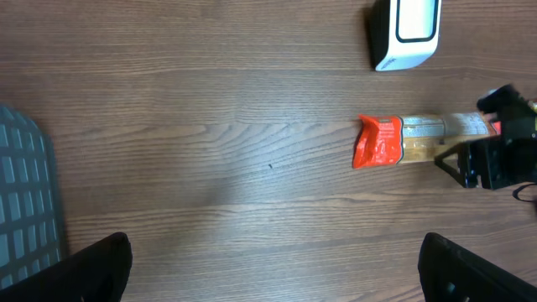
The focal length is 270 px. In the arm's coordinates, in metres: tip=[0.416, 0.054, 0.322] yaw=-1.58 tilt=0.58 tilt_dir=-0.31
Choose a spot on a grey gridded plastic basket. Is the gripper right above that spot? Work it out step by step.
Grey gridded plastic basket: at (32, 236)
Where the gripper would land: (227, 194)
Error right in the image ≈ -0.206 m
Error up in the image ≈ -0.040 m
Image right, in the arm's axes = (cos(yaw), sin(yaw)) = (cos(-1.58), sin(-1.58)) = (-0.009, -1.000)
Image up, in the arm's axes = (-sin(yaw), cos(yaw)) = (1.000, -0.009)
Move = error right × image right + error up × image up = -0.206 × (-0.009, -1.000) + (-0.040) × (1.000, -0.009) = (-0.038, 0.206) m
Goal = tip + move = (0.416, 0.054) + (-0.038, 0.206) = (0.378, 0.260) m
Length of the move = √((-0.038)² + 0.206²) = 0.209 m
Lined up (within 0.02 m)? 0.209 ≥ 0.02, so no
